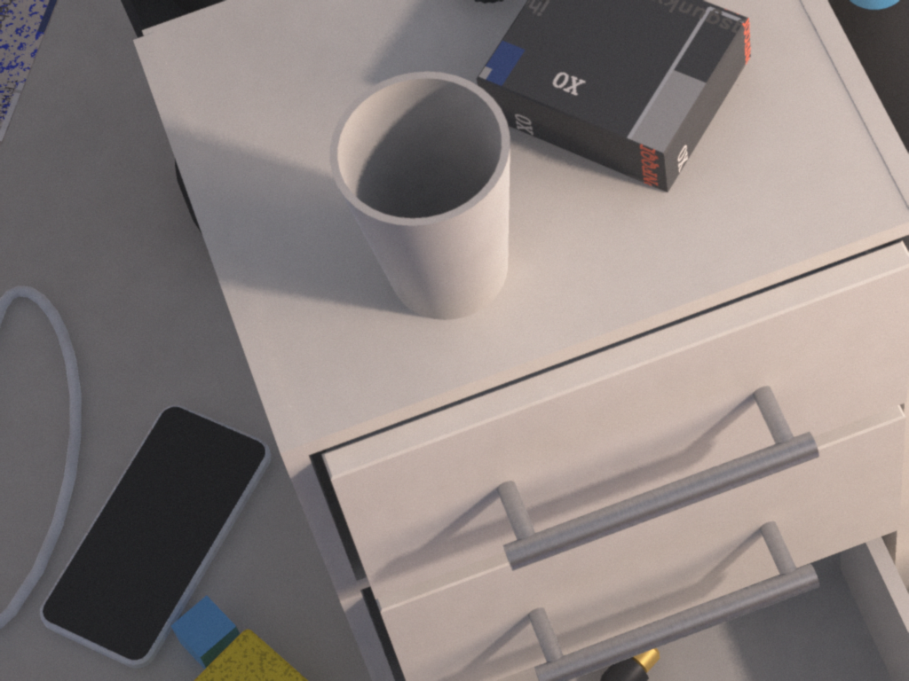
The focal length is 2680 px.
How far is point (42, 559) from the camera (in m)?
1.455
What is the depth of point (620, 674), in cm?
135.7
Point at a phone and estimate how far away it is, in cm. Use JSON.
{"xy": [155, 536], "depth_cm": 145.1}
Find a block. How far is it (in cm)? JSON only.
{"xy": [205, 631], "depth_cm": 140.3}
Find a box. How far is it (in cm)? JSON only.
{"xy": [619, 78], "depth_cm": 104.7}
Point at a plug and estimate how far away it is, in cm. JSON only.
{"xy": [632, 668], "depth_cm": 135.8}
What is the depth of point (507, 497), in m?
1.072
